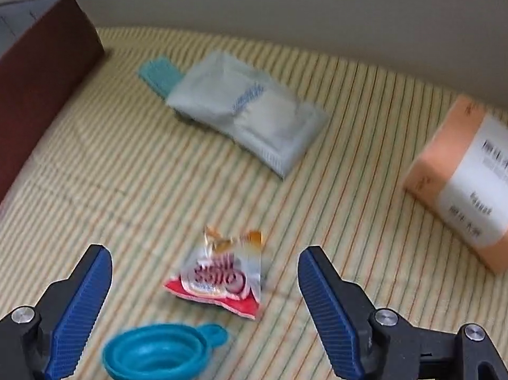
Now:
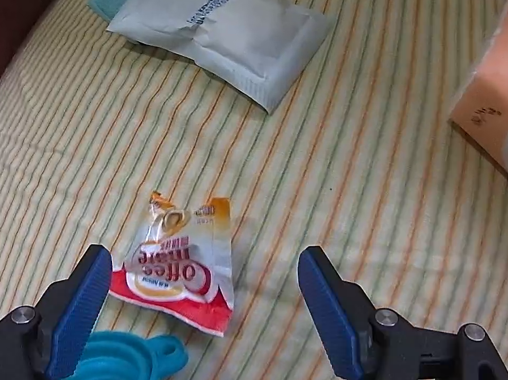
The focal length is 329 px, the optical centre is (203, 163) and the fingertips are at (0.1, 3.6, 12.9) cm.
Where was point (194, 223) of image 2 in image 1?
[239, 245]
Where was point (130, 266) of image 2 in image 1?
[186, 275]
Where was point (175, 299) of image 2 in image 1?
[219, 296]
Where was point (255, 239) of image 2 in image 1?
[272, 259]
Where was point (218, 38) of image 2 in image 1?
[252, 124]
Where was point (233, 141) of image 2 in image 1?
[258, 196]
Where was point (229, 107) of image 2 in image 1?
[255, 172]
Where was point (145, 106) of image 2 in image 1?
[194, 166]
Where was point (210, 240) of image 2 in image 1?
[247, 258]
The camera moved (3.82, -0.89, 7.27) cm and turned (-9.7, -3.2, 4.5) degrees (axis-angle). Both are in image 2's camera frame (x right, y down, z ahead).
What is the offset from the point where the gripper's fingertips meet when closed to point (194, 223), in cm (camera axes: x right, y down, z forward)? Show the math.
Same point in image 1: (239, 245)
Lens distortion: small
Corrected for the turn = (239, 245) rotated by (9.7, 3.2, -4.5) degrees = (261, 184)
Parallax in x = 261 - 194 = 67 px
Pixels from centre = 261 - 203 = 58 px
Depth = (focal length * move right - pixels from centre * move ahead) / parallax = (329 * 3.82 - 58 * 7.27) / 67 = (1256.78 - 421.66) / 67 = 835.12 / 67 = 12.5 cm
Right of the camera = (x - centre x) * depth / focal length = (194 - 203) * 12.5 / 329 = -0.3 cm
Down from the camera = (y - centre y) * depth / focal length = (223 - 163) * 12.5 / 329 = 2.3 cm
Offset = (right, down, depth) - fingertips = (-0.3, 2.3, 12.5) - (0.1, 3.6, 12.9) = (-0.4, -1.3, -0.4) cm
Between the fingers? maybe
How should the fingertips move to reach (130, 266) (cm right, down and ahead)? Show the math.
Same point in image 1: (186, 275)
Lens distortion: small
Corrected for the turn = (186, 275) rotated by (9.7, 3.2, -4.5) degrees = (211, 216)
Parallax in x = 211 - 130 = 81 px
Pixels from centre = 211 - 203 = 8 px
Depth = (focal length * move right - pixels from centre * move ahead) / parallax = (329 * 3.82 - 8 * 7.27) / 81 = (1256.78 - 58.16) / 81 = 1198.62 / 81 = 14.8 cm
Right of the camera ≈ -3.4 cm
Down from the camera ≈ 4.9 cm
Offset = (right, down, depth) - fingertips = (-3.4, 4.9, 14.8) - (0.1, 3.6, 12.9) = (-3.5, 1.3, 1.9) cm
Between the fingers? no
